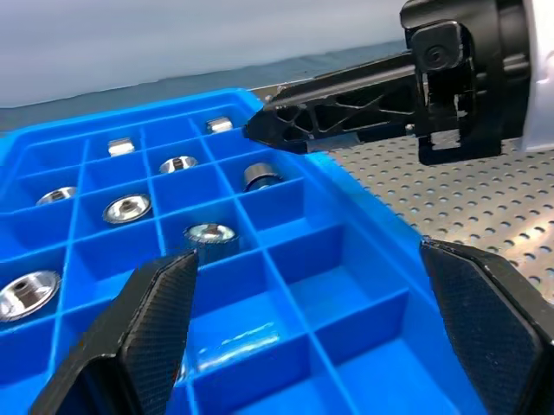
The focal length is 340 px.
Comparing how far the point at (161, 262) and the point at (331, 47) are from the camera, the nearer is the point at (161, 262).
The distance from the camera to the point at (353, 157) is 34.0 centimetres.
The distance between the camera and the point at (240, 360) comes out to 13.6 centimetres.
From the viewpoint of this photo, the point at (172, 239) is 21.5 centimetres away.
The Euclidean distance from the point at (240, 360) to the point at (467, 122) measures 12.4 centimetres.
